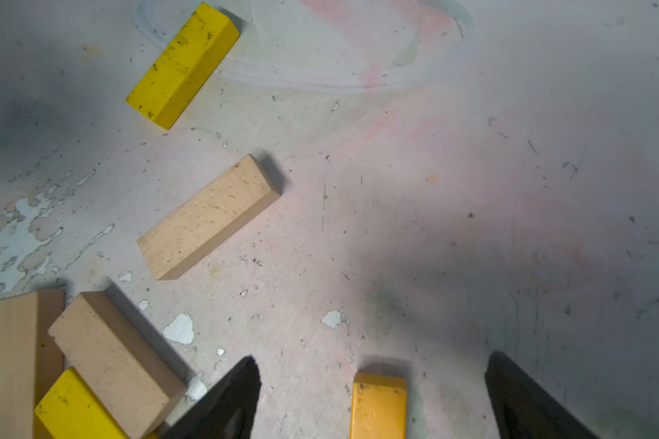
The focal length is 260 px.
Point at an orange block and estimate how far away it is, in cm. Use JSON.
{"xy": [379, 407], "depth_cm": 13.8}
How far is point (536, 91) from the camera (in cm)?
18.0
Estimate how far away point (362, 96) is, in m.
0.191
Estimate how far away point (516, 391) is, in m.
0.075
